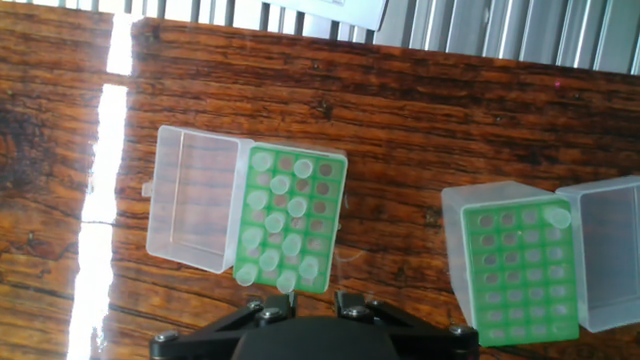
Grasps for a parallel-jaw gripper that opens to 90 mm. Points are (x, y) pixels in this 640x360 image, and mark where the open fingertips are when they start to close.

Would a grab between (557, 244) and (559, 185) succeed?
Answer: Yes

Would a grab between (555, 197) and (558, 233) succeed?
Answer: Yes

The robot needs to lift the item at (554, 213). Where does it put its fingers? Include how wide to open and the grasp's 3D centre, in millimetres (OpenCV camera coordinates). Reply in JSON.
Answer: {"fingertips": [[551, 192], [561, 238]], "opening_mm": 40, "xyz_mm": [191, 32, 372]}

